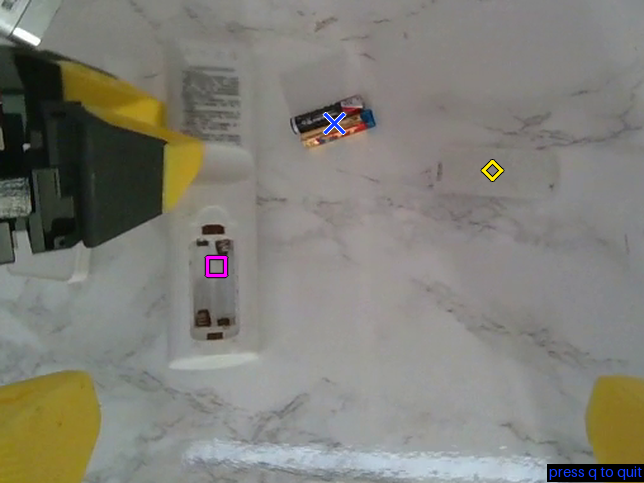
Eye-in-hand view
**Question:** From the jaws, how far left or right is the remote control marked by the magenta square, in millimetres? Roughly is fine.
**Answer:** I'd say 70 mm left.

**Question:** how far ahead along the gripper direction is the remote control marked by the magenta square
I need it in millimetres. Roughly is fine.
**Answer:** I'd say 165 mm.

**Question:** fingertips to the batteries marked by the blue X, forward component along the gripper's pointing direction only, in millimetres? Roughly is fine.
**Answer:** Approximately 200 mm.

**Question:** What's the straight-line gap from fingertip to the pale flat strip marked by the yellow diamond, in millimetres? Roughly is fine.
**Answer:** The fingertips are 195 mm from the pale flat strip marked by the yellow diamond.

